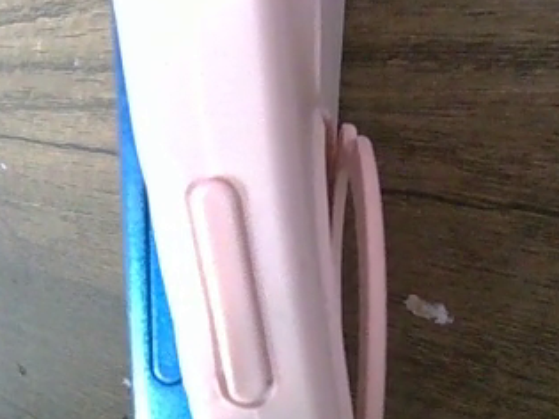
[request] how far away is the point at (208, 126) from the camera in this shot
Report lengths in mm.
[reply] Around 51 mm.
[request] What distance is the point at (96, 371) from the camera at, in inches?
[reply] Around 8.1 in.
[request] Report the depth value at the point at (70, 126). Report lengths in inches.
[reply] Around 7.5 in.
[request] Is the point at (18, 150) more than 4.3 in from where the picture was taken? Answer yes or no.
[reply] Yes.
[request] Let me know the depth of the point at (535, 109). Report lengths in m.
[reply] Around 0.099 m.
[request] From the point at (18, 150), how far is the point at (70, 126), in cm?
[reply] Around 3.1 cm.
